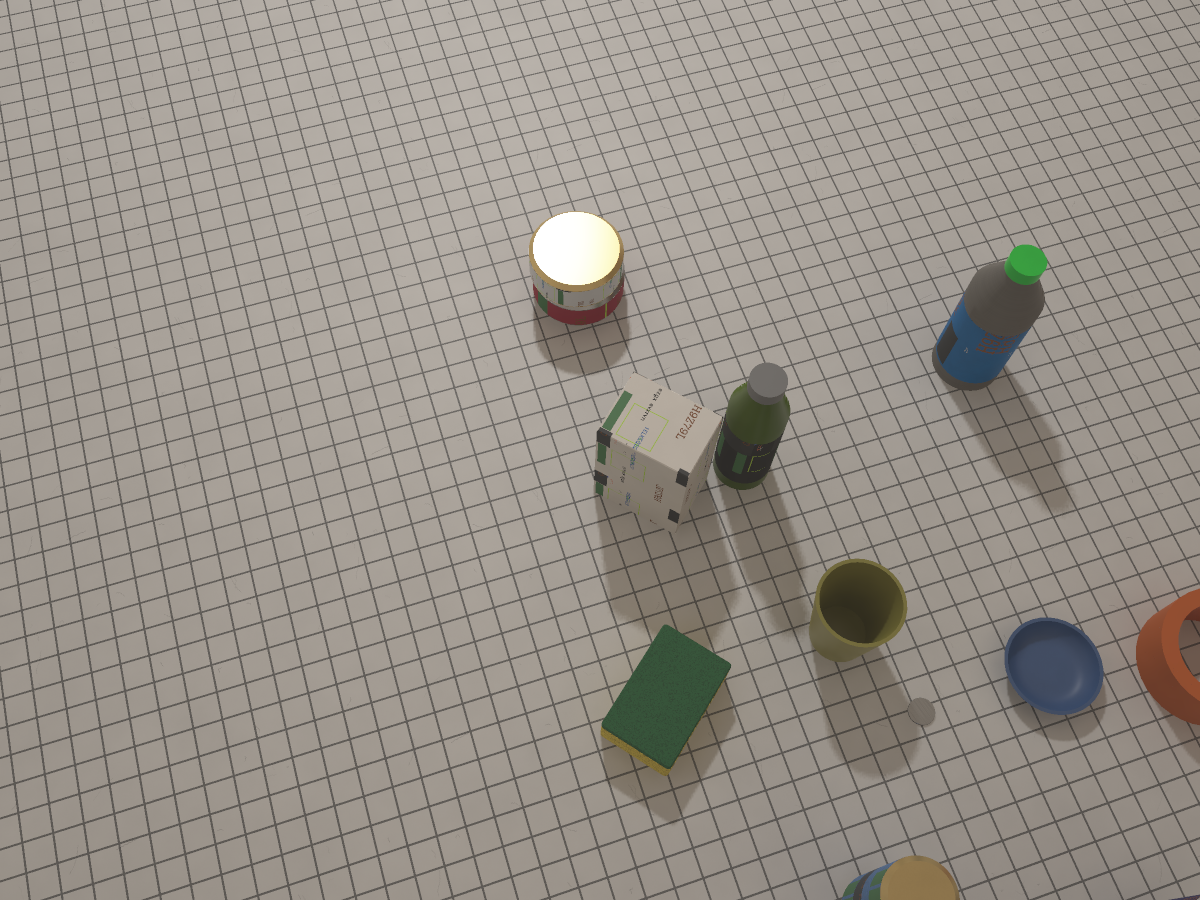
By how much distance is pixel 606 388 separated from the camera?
1.104 meters

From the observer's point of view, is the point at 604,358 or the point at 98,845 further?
the point at 604,358

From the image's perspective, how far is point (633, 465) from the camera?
0.968 metres

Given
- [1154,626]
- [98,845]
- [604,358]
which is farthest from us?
[604,358]

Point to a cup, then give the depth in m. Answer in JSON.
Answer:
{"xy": [856, 609], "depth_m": 1.014}

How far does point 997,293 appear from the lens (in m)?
0.996

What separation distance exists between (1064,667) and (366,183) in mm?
775

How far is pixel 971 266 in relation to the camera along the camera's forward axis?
1.168m

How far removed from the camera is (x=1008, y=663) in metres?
0.994

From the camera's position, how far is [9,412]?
3.538ft

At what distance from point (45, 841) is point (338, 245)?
1.875 ft

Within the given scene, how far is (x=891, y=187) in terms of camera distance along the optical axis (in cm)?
120.4

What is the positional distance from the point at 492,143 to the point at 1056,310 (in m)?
0.569

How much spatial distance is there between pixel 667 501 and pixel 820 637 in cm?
16.3

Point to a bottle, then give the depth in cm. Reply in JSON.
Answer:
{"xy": [991, 320], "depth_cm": 100.8}

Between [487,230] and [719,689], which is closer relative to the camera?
[719,689]

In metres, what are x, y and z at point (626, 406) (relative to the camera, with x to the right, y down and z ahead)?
(0.021, -0.034, 0.957)

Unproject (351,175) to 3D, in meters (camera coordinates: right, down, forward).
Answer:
(-0.243, -0.269, 1.193)

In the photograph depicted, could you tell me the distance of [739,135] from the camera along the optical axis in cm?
122.6
